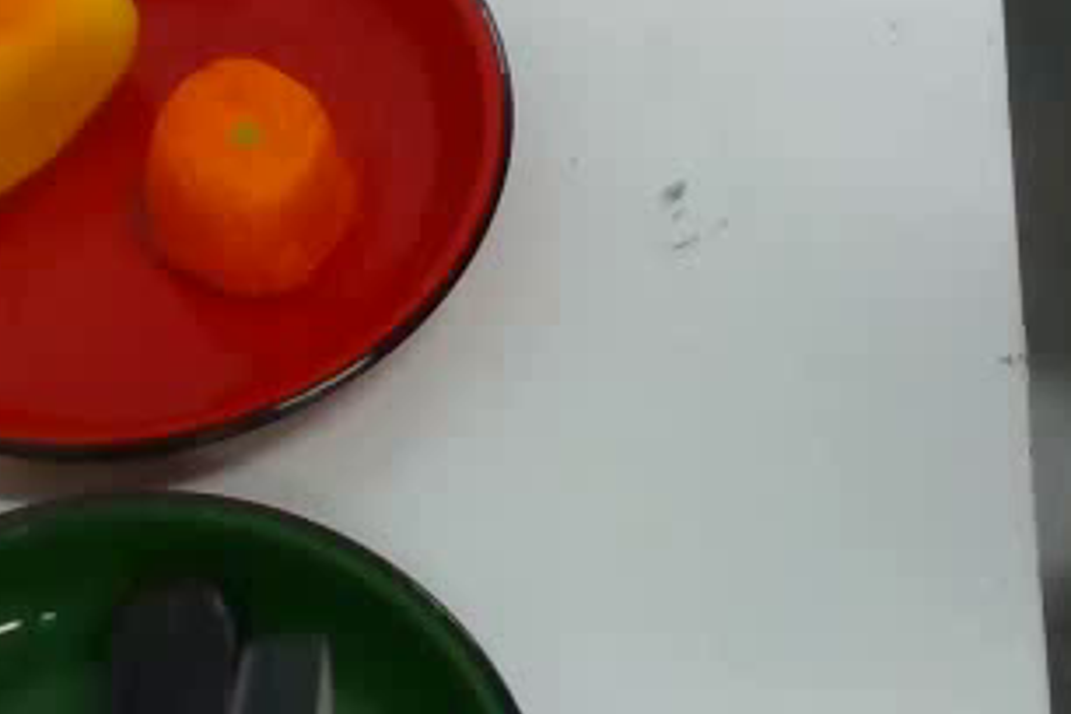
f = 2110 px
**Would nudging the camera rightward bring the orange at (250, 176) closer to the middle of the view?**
no

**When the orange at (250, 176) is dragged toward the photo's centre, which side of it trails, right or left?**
left

